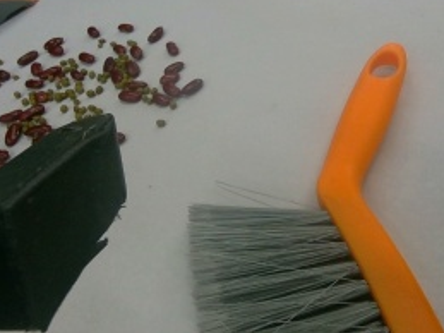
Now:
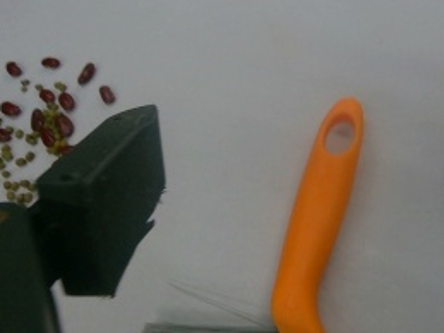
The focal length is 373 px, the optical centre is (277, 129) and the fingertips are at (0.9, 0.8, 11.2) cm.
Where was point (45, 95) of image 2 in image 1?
[118, 48]
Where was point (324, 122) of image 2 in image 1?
[371, 58]
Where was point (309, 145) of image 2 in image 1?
[356, 73]
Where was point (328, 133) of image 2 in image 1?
[373, 69]
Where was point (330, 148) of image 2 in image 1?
[376, 74]
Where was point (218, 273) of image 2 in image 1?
[264, 177]
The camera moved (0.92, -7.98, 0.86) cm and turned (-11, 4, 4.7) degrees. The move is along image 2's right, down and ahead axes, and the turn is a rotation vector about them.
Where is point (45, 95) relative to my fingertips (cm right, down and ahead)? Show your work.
Match in image 1: (118, 48)
Lens distortion: small
With the camera's turn undone = (118, 48) rotated by (11, -4, -4.7) degrees = (65, -19)
Parallax in y = -19 - 95 = -114 px
Pixels from centre = -19 - 129 = -148 px
Depth = (focal length · move down - pixels from centre · move ahead) / parallax = (373 · (-7.98) - (-148) · 0.86) / (-114) = (-2976.54 - (-127.28)) / (-114) = -2849.26 / (-114) = 25.0 cm
Right of the camera ≈ -15.7 cm
Down from the camera ≈ -2.3 cm
Offset = (right, down, depth) - fingertips = (-15.7, -2.3, 25.0) - (0.9, 0.8, 11.2) = (-16.6, -3.1, 13.8) cm
Between the fingers? no
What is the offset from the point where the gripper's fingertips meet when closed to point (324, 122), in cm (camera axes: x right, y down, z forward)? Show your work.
Match in image 1: (371, 58)
Lens distortion: small
With the camera's turn undone = (371, 58) rotated by (11, -4, -4.7) degrees = (339, -25)
Parallax in y = -25 - 122 = -147 px
Pixels from centre = -25 - 129 = -154 px
Depth = (focal length · move down - pixels from centre · move ahead) / parallax = (373 · (-7.98) - (-154) · 0.86) / (-147) = (-2976.54 - (-132.44)) / (-147) = -2844.1 / (-147) = 19.3 cm
Right of the camera = (x - centre x) · depth / focal length = (324 - 277) · 19.3 / 373 = 2.4 cm
Down from the camera = (y - centre y) · depth / focal length = (122 - 129) · 19.3 / 373 = -0.4 cm
Offset = (right, down, depth) - fingertips = (2.4, -0.4, 19.3) - (0.9, 0.8, 11.2) = (1.5, -1.2, 8.1) cm
Between the fingers? no
